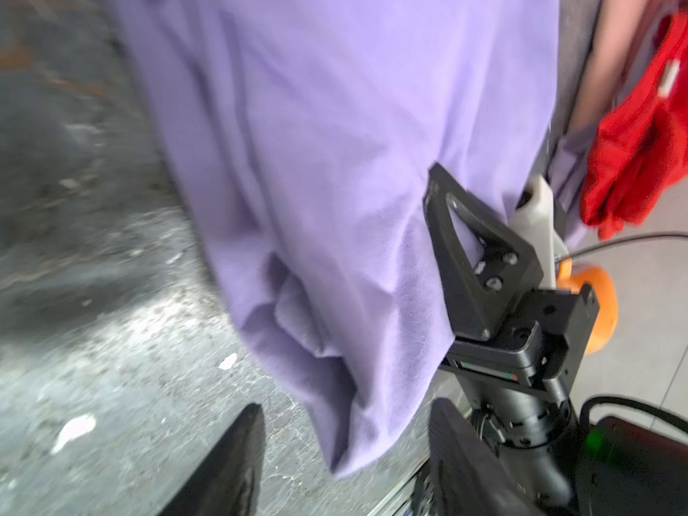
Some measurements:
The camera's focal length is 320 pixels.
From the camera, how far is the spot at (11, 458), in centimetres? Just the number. 10.0
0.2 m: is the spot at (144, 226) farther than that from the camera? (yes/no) No
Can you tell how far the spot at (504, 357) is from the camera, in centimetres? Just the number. 14.6
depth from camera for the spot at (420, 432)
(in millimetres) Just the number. 322
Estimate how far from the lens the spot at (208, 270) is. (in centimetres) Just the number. 12.2
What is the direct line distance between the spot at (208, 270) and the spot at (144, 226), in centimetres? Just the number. 2.7
